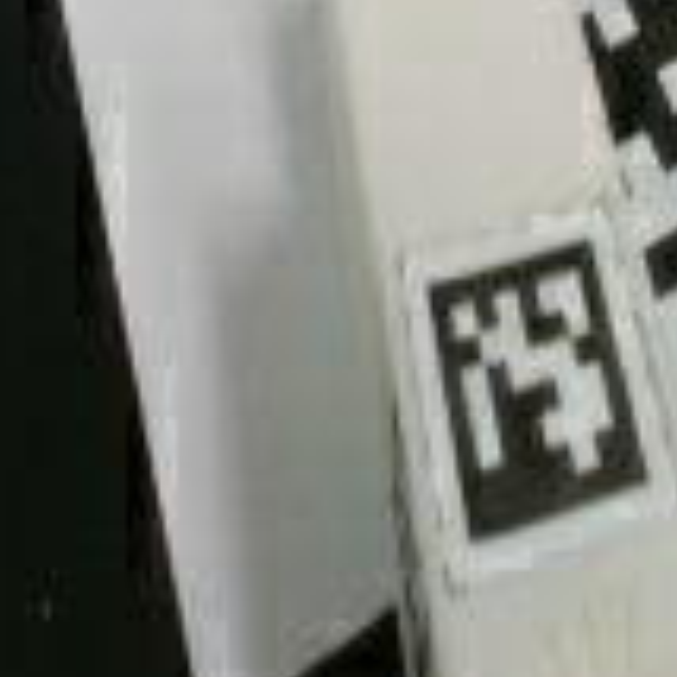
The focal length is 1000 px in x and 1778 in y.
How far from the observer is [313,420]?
142 mm

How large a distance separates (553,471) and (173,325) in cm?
6.7

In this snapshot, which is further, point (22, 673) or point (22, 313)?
point (22, 313)

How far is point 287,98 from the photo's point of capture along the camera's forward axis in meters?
0.16

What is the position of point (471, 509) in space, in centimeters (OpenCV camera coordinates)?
(1.3, 1.0, 10.0)

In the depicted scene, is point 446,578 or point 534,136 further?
point 534,136

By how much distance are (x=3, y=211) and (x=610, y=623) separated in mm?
103

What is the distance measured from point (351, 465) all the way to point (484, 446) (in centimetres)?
3.8

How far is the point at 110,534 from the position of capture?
13.8cm

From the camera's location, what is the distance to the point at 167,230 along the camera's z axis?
0.16m

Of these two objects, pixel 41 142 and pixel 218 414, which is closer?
pixel 218 414

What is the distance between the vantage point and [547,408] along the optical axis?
10.4cm

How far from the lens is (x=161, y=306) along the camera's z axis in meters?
0.15

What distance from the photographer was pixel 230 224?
15.6 centimetres

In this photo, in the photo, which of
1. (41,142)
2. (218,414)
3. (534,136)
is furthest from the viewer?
(41,142)

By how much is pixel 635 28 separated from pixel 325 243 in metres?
0.06

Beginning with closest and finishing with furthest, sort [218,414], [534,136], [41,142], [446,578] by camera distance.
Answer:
[446,578], [534,136], [218,414], [41,142]

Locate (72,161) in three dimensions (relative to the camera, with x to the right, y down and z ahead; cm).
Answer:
(-4.0, -1.5, 16.2)

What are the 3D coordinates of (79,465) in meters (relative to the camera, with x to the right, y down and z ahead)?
(-0.034, 0.010, 0.142)

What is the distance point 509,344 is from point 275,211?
57mm

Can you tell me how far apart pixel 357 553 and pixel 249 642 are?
1.5cm

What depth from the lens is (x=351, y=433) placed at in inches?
5.53

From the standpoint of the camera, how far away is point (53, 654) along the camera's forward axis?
132mm
